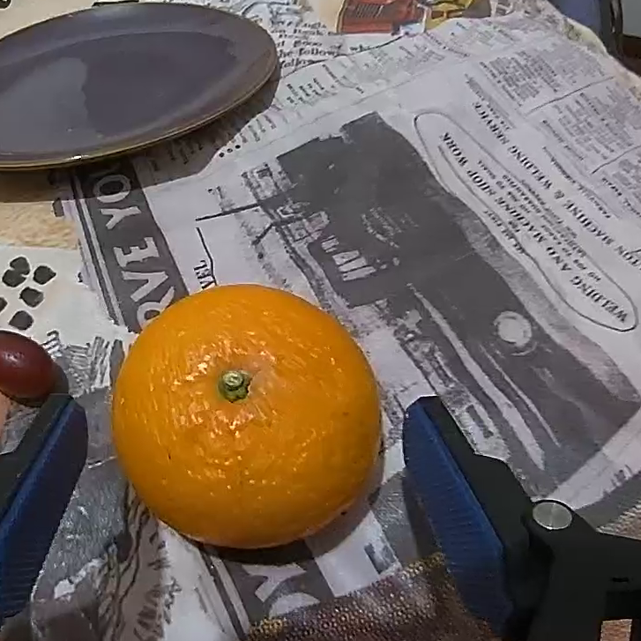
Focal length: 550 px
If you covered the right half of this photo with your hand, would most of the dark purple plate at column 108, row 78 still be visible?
Yes.
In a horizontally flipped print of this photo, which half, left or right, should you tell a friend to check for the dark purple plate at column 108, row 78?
Right.
